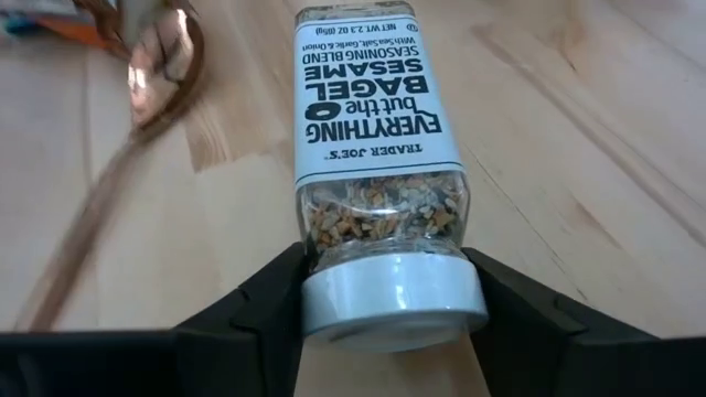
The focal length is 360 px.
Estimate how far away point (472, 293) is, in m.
0.076
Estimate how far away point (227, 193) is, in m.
0.149
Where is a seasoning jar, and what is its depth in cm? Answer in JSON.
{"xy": [393, 296], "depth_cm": 7.1}
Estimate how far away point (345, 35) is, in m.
0.109
